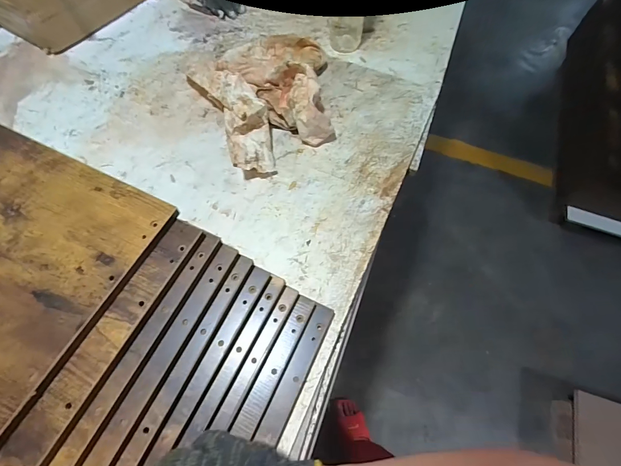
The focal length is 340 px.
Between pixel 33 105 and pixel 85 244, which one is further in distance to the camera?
pixel 33 105

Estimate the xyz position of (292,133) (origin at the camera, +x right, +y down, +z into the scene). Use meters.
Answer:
(-0.030, -0.166, 0.556)

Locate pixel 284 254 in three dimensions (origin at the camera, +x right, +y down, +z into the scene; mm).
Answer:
(-36, 29, 460)

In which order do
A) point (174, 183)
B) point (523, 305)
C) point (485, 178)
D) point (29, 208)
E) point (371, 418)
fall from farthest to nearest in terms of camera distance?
point (485, 178)
point (523, 305)
point (371, 418)
point (174, 183)
point (29, 208)

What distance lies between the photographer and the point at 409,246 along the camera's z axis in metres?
1.436

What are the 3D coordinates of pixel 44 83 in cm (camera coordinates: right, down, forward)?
(-47.3, -26.6, 59.8)

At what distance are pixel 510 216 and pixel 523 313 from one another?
16.33 inches

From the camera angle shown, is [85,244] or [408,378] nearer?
[85,244]

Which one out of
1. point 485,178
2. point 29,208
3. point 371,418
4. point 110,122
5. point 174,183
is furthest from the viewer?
point 485,178

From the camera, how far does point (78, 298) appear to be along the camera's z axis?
305mm

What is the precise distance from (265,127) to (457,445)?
1.172m

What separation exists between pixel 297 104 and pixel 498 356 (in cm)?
123.5

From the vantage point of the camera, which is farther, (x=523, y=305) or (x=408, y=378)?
(x=523, y=305)

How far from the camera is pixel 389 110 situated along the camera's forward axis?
58.5 centimetres

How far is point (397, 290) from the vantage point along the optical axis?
1330 millimetres

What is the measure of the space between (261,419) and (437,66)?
2.230ft

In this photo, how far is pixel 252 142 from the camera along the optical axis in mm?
514

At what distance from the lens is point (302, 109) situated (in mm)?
506

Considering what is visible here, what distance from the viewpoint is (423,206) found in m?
1.836

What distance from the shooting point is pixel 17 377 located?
0.903ft

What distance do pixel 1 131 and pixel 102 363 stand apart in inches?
12.22

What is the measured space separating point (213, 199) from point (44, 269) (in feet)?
0.741

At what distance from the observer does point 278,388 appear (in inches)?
14.71
